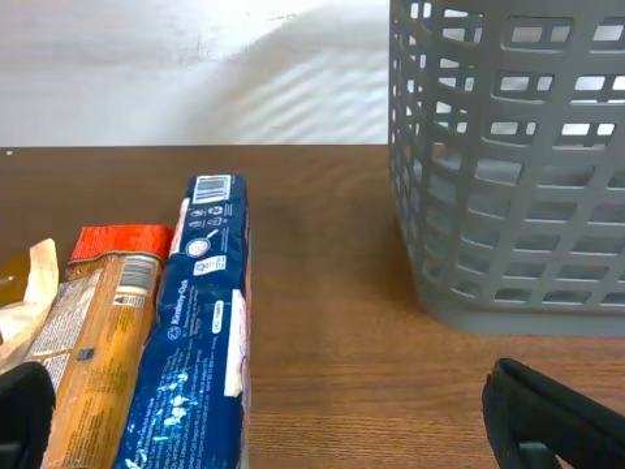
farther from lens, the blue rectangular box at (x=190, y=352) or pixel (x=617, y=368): pixel (x=617, y=368)
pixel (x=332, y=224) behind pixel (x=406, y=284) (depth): 75 mm
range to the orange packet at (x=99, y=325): 278 mm
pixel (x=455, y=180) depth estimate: 268 mm
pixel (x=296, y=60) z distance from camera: 552 mm
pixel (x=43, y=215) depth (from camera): 452 mm
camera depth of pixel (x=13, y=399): 70 mm
